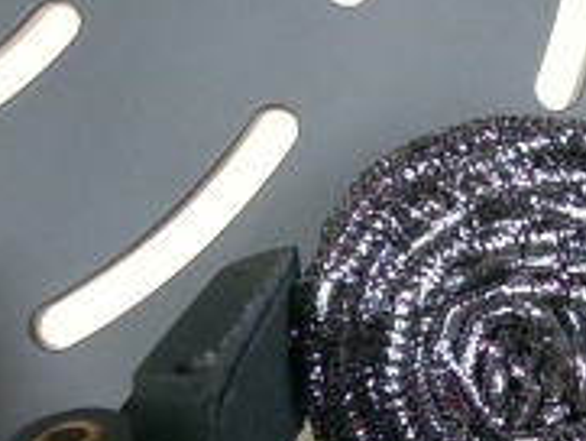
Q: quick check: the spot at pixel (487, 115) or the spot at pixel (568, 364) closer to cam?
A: the spot at pixel (568, 364)
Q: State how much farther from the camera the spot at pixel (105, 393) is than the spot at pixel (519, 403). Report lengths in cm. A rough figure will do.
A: about 6 cm
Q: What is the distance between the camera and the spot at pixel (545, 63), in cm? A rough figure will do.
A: about 12 cm
